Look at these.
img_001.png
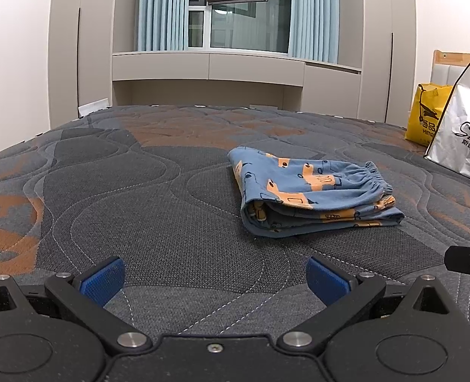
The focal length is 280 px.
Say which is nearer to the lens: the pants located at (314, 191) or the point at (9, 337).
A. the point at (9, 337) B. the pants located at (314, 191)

A. the point at (9, 337)

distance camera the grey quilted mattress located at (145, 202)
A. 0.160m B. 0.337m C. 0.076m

B. 0.337m

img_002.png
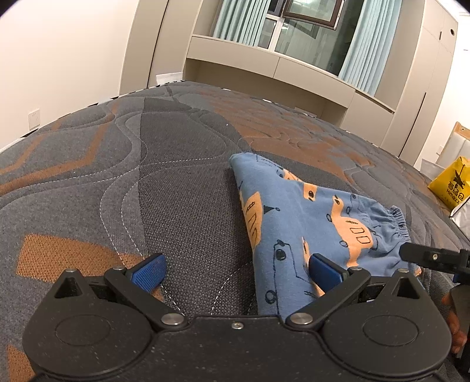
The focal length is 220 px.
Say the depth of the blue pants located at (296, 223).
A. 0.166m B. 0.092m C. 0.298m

A. 0.166m

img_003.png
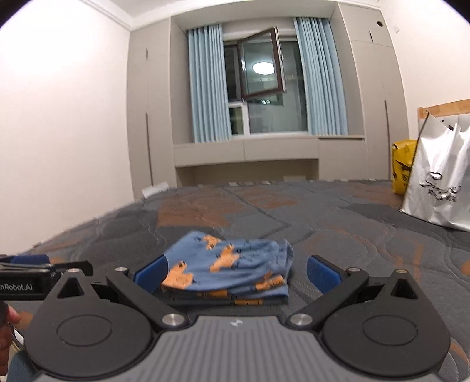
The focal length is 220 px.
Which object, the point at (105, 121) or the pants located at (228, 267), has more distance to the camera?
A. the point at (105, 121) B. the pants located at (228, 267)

A. the point at (105, 121)

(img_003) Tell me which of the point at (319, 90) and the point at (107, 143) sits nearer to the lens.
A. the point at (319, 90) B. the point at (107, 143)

B. the point at (107, 143)

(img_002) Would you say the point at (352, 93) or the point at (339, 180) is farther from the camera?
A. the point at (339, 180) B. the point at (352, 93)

B. the point at (352, 93)

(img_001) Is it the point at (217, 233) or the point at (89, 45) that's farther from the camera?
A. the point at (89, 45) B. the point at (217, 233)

A. the point at (89, 45)

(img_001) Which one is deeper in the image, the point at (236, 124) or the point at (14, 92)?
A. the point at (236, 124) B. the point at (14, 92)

B. the point at (14, 92)

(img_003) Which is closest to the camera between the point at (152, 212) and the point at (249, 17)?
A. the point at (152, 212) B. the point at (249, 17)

A. the point at (152, 212)

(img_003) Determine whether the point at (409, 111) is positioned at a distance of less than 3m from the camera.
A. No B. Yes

B. Yes

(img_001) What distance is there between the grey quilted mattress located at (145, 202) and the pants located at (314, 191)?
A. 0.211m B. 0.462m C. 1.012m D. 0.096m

A. 0.211m

